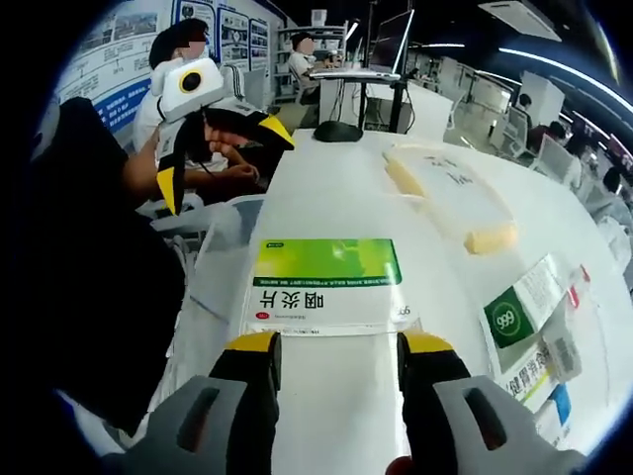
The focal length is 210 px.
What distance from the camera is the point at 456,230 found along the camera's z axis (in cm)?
22.2

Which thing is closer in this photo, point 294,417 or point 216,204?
point 294,417

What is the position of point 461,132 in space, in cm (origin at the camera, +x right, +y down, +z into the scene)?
(231.4, -205.6, 306.1)

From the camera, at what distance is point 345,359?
139 millimetres

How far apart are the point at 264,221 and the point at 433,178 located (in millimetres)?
246

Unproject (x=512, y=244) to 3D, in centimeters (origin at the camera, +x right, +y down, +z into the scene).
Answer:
(25.2, 0.5, 22.6)

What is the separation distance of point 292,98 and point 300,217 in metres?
4.012

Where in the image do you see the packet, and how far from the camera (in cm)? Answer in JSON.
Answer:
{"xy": [455, 198], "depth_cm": 25.8}

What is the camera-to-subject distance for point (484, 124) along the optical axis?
10.310 ft

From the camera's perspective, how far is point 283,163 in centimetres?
31.6

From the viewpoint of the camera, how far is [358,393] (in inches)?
4.78

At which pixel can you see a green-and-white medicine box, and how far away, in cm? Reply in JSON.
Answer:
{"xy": [326, 287], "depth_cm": 14.6}

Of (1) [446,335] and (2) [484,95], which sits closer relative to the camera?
(1) [446,335]

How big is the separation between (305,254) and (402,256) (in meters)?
0.099

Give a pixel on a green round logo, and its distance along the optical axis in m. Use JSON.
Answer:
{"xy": [505, 318], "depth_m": 0.130}

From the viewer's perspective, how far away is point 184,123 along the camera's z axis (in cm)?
15.5

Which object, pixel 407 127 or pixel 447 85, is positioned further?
pixel 447 85

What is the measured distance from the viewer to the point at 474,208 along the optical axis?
0.248 meters

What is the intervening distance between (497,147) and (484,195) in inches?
149.69

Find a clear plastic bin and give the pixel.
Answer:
[213,262]

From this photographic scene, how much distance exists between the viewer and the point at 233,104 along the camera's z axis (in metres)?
0.180
